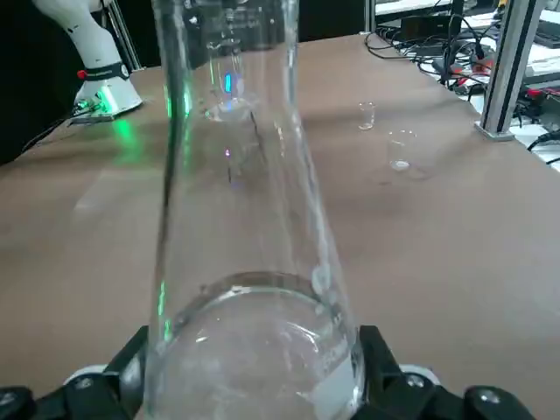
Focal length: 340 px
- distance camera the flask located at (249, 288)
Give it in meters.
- Close to 0.172 meters.
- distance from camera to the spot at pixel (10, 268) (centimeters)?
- Around 54.0 centimeters.
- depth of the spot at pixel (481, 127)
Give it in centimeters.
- Somewhere near 67.5 centimeters.
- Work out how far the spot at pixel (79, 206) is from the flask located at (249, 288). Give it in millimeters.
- My estimate is 629 millimeters.
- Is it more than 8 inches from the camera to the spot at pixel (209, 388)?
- No
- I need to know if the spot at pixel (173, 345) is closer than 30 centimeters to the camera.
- Yes
